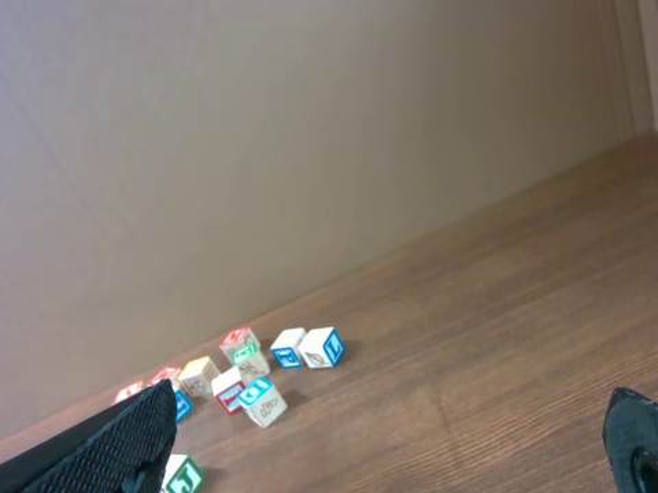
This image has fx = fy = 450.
[INFO] the pale wooden cube at [322, 348] distance to camera: 450 mm.
[INFO] the pale wooden cube at [322, 348] breadth: 43 mm.
